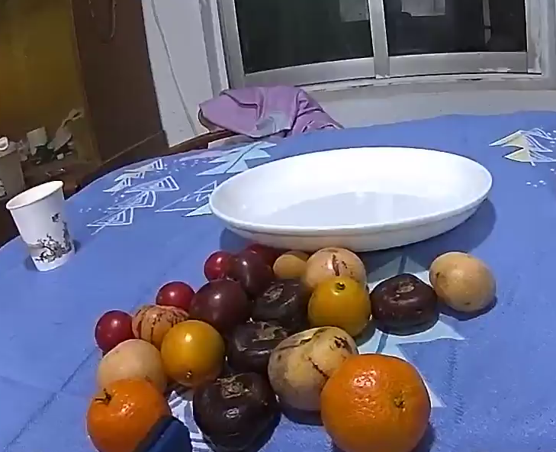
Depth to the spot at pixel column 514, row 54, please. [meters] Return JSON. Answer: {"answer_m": 1.42}
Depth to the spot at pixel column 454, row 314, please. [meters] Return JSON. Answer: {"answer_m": 0.27}
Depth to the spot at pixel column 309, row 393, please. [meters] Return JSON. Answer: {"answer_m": 0.21}
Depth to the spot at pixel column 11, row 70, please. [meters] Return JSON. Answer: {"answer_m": 1.44}
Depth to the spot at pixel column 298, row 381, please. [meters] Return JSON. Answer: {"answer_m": 0.21}
